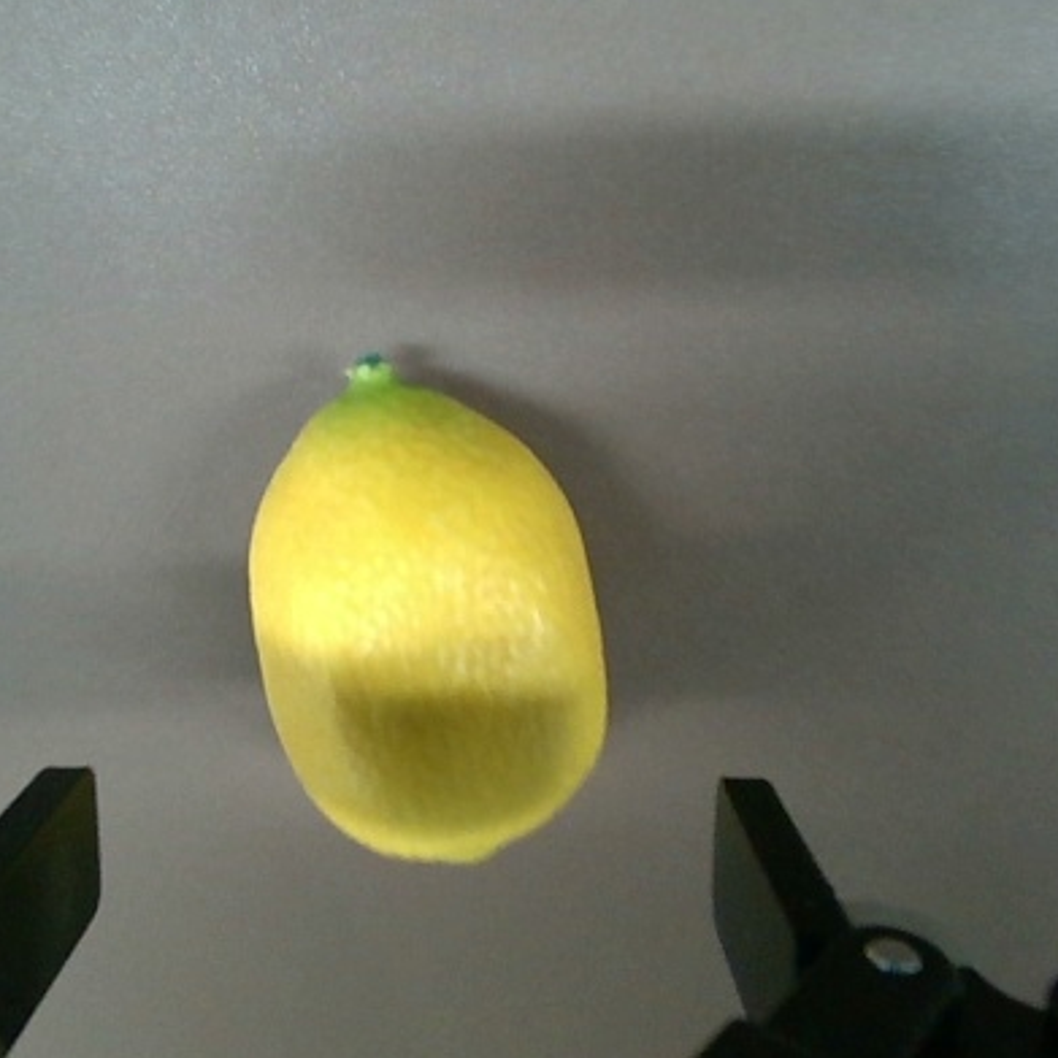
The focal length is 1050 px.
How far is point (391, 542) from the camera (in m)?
0.17
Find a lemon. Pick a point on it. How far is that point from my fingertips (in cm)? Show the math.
Where the fingertips would meet: pixel (407, 827), depth: about 16.4 cm
Lemon: pixel (420, 580), depth: about 16.6 cm
Forward = object depth - fingertip depth = 16.6 - 16.4 = 0.2 cm
Right of the fingertips: about 0.2 cm
Down from the fingertips: about -3.9 cm
Straight-line distance = sqrt(forward^2 + right^2 + down^2) = sqrt(0.2^2 + 0.2^2 + (-3.9)^2) = 3.9 cm
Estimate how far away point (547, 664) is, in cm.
17.2
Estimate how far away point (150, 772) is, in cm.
23.5
